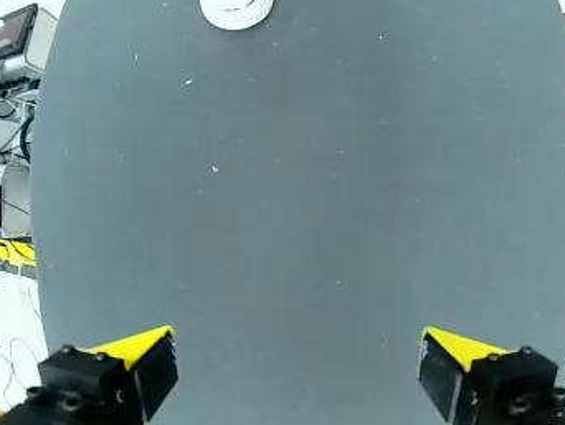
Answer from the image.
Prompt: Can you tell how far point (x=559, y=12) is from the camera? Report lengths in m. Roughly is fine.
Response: ~0.31 m

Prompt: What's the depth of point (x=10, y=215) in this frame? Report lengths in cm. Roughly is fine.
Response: ~84 cm

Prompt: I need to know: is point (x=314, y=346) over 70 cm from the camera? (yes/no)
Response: No

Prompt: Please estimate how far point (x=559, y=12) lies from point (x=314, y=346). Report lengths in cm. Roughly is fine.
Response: ~54 cm

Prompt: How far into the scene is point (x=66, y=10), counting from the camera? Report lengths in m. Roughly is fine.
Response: ~0.34 m

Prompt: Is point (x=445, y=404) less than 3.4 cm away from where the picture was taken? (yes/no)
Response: No

